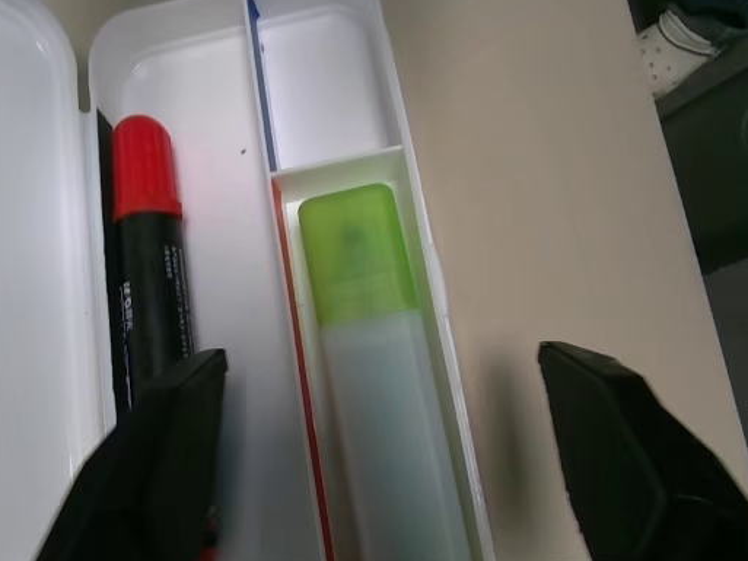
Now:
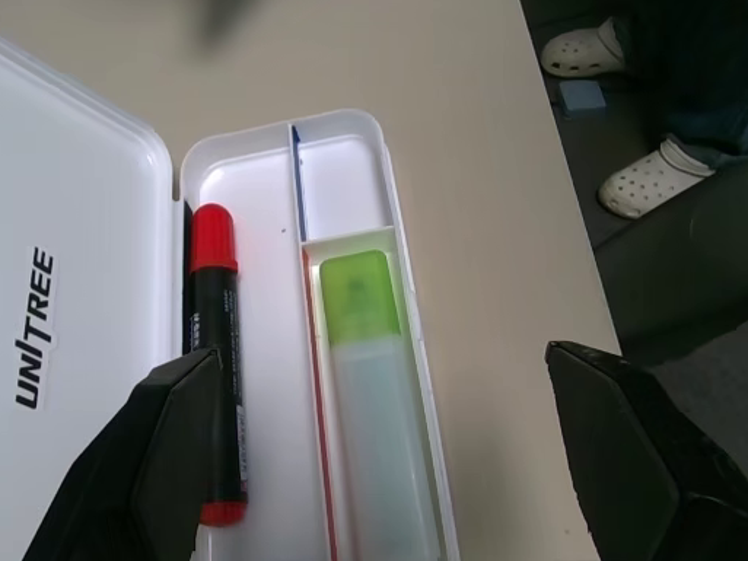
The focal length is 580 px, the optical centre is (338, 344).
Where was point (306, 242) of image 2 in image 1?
[278, 171]
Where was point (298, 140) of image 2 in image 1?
[256, 15]
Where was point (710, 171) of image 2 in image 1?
[712, 47]
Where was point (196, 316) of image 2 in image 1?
[126, 287]
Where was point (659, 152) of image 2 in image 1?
[658, 26]
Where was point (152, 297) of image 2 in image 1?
[62, 259]
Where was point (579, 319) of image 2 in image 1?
[652, 274]
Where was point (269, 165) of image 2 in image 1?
[216, 54]
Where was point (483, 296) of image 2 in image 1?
[522, 243]
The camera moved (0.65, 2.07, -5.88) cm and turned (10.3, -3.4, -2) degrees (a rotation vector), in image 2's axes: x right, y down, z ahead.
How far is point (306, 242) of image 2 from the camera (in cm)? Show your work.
Same point in image 1: (278, 171)
Lens distortion: small
Without the rotation = (278, 171) rotated by (-10.3, 3.4, 2) degrees = (318, 279)
Disparity in y = 279 - 242 = 37 px
Pixels from centre = 279 - 344 = -65 px
Depth = (focal length · move down - pixels from centre · move ahead) / disparity = (580 · 2.07 - (-65) · (-5.88)) / 37 = (1200.6 - 382.2) / 37 = 818.4 / 37 = 22.1 cm
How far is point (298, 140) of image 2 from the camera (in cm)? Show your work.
Same point in image 1: (256, 15)
Lens distortion: small
Without the rotation = (256, 15) rotated by (-10.3, 3.4, 2) degrees = (305, 141)
Disparity in x = 305 - 298 = 7 px, too small to triangulate
Depth by eye ≈ 25.3 cm
